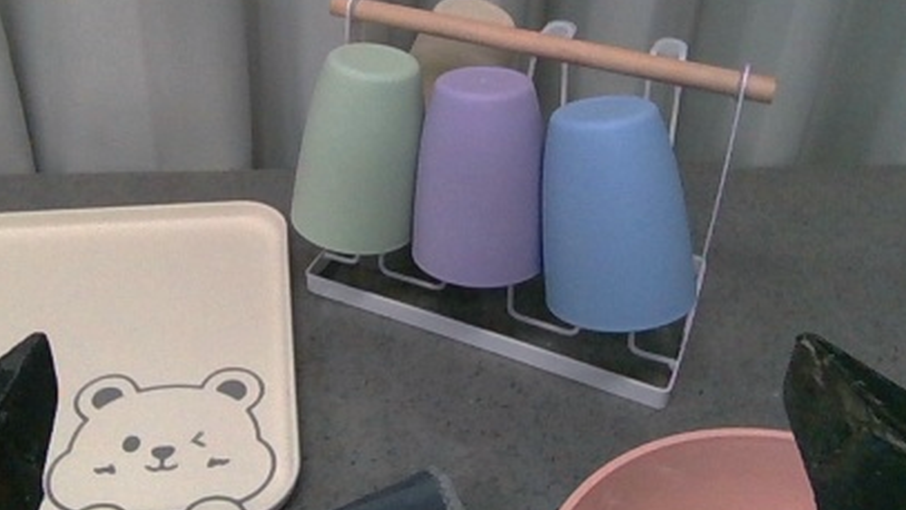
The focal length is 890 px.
Q: Project the fingertip-to-pink bowl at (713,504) vector onto the approach axis: how long is it?
A: Looks like 161 mm.
Q: is the pink bowl on the gripper's right side
A: Yes.
Q: Find the gripper-frame vertical offset from the pointing axis to the pink bowl.
A: Jog 228 mm down.
